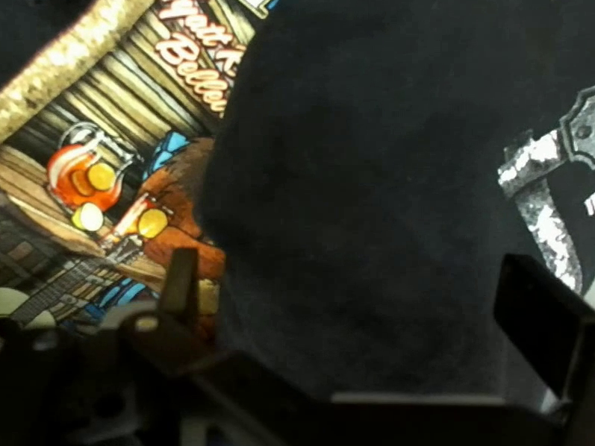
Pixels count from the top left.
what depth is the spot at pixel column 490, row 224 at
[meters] about 0.20 meters
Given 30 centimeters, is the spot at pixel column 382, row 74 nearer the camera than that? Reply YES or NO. YES
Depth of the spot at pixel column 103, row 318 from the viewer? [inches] about 9 inches
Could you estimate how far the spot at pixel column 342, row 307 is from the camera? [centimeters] about 18 centimeters
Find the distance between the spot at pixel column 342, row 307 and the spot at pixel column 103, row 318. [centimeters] about 11 centimeters
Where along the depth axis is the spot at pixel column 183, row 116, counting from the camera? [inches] about 8 inches
